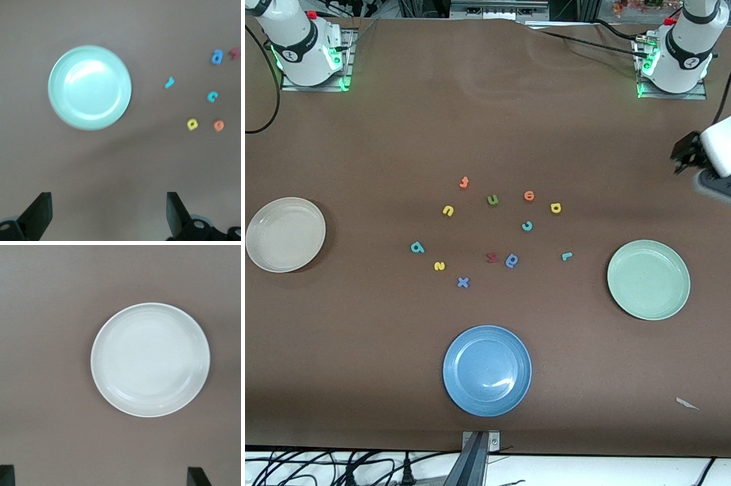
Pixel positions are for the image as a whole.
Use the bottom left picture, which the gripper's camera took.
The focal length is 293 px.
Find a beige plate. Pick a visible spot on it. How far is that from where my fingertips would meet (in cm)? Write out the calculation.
Where the fingertips would meet: at (103, 473), depth ≈ 16.4 cm
Beige plate: at (150, 358), depth ≈ 50.6 cm
Ahead = object depth - fingertip depth = 50.6 - 16.4 = 34.2 cm
Right of the fingertips ≈ 5.9 cm
Down from the fingertips ≈ -7.4 cm
Straight-line distance = √(ahead² + right² + down²) = √(34.2² + 5.9² + (-7.4)²) = 35.5 cm
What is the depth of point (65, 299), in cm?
48.4
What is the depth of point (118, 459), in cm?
56.7
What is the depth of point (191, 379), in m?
0.51
